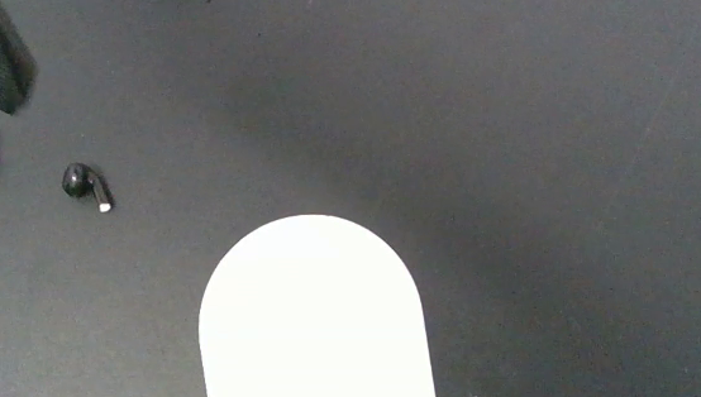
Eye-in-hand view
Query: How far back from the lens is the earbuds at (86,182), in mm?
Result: Roughly 284 millimetres from the viewpoint.
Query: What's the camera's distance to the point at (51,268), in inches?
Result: The camera is 10.6 inches from the point at (51,268).
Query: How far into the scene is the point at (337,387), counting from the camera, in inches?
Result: It's roughly 3.6 inches from the lens.
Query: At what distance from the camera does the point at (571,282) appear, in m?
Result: Its depth is about 0.261 metres.
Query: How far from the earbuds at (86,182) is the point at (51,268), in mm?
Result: Around 48 millimetres.
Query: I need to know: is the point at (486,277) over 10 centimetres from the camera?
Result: yes
